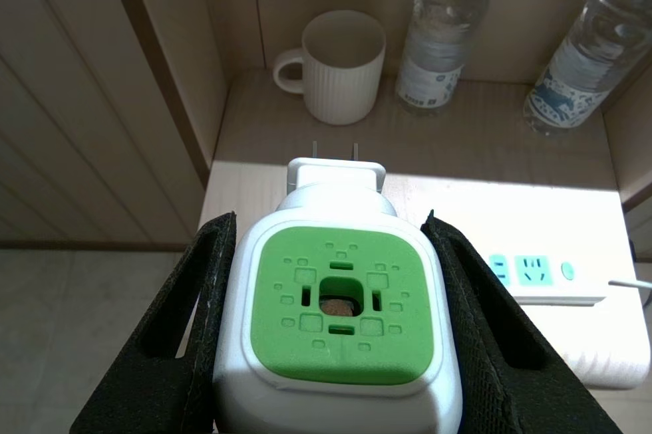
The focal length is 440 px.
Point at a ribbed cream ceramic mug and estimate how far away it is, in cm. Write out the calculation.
Location: (338, 55)
Edge pixels: (303, 32), (376, 95)
Apparent size = √((376 − 303)² + (95 − 32)²) = 96 px
Actual size ≈ 11.3 cm
Depth = focal length × actual size / apparent size = 440 × 11.3 / 96 = 51.8 cm
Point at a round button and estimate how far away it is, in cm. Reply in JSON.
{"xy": [566, 264], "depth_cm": 44.7}
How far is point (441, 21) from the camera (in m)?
0.433
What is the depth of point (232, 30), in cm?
55.2
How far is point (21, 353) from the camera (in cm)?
135.2
